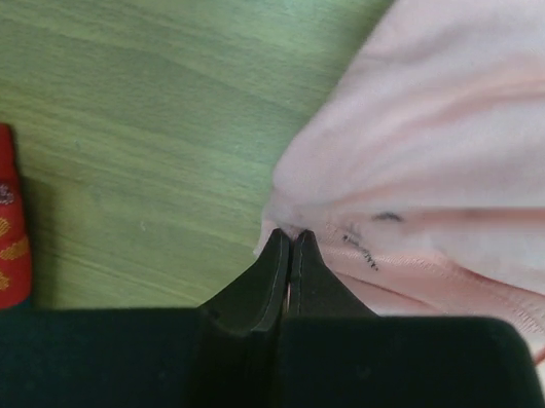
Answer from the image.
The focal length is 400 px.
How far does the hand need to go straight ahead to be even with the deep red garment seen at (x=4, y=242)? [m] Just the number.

0.016

